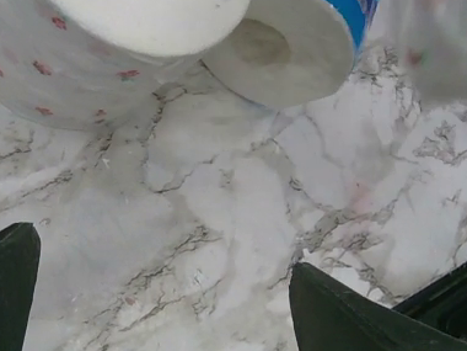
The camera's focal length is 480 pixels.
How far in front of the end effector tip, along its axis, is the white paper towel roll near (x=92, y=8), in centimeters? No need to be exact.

Around 8 cm

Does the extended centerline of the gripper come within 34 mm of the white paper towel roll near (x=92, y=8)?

No

